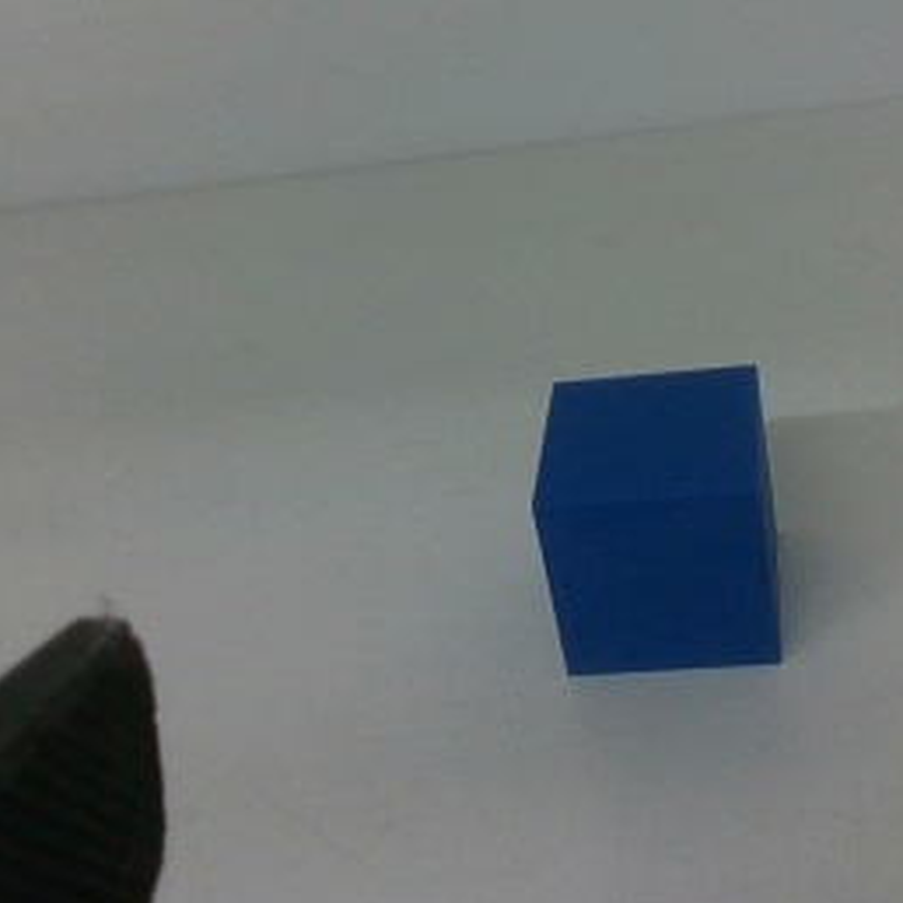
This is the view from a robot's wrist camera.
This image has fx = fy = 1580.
Please work out how wide the blue cube at column 656, row 519 is. around 50 millimeters
depth from camera for the blue cube at column 656, row 519 around 336 millimeters
